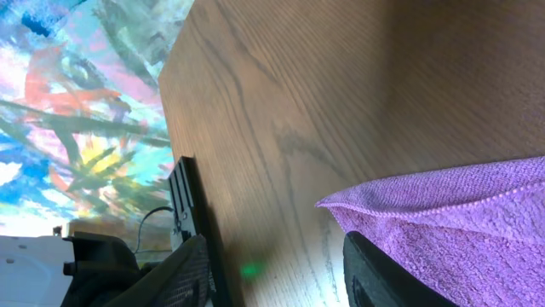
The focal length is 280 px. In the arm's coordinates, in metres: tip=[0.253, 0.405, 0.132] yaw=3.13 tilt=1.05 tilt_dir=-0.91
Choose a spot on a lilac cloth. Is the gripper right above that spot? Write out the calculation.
Lilac cloth: at (453, 220)
Spot straight below the gripper: (421, 249)
Error right in the image ≈ 0.023 m
Error up in the image ≈ 0.017 m
Image right, in the arm's axes = (cos(yaw), sin(yaw)) = (cos(3.13), sin(3.13)) = (-1.000, 0.012)
Image up, in the arm's axes = (-sin(yaw), cos(yaw)) = (-0.012, -1.000)
Move = error right × image right + error up × image up = 0.023 × (-1.000, 0.012) + 0.017 × (-0.012, -1.000) = (-0.023, -0.017) m
New position = tip + move = (0.253, 0.405) + (-0.023, -0.017) = (0.230, 0.388) m
Distance to move = √((-0.023)² + (-0.017)²) = 0.029 m
Lined up (within 0.02 m)? 0.029 ≥ 0.02, so no
